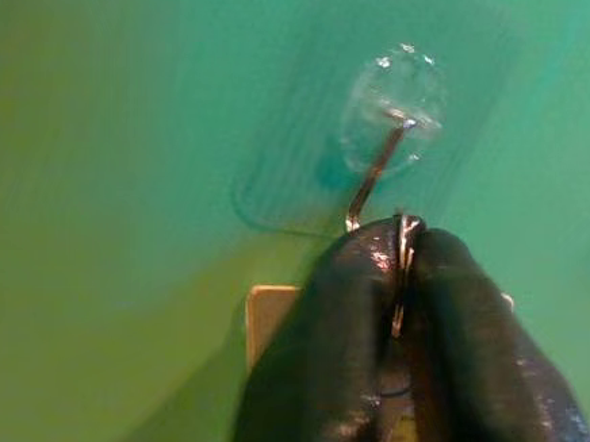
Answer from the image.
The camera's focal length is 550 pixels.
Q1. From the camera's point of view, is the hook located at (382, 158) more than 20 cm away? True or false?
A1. False.

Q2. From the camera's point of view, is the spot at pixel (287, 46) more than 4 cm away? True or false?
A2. True.

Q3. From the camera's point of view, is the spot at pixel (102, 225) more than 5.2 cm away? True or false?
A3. True.

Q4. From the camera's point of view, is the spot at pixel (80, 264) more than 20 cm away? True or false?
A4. False.

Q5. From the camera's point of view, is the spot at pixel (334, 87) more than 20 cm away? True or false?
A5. False.

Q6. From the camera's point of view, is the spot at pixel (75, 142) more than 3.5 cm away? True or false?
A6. True.

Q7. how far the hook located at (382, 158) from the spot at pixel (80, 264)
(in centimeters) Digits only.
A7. 5.6

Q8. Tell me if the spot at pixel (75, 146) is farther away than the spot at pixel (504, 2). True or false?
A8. False.

